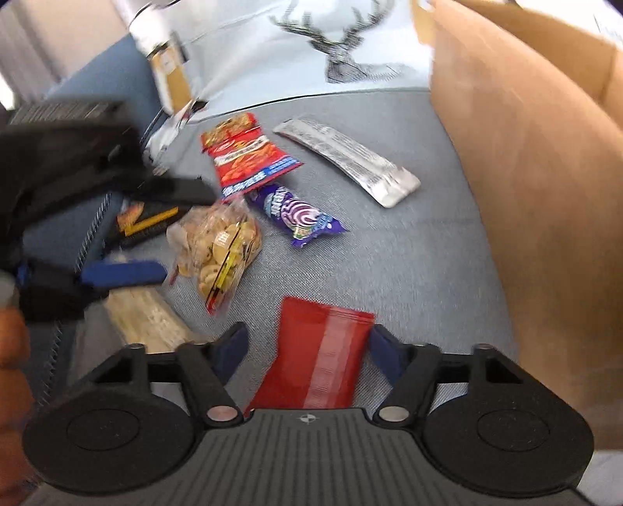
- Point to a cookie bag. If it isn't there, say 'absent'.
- column 216, row 245
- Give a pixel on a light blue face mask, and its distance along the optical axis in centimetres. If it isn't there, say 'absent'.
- absent
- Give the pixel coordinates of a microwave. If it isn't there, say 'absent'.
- absent
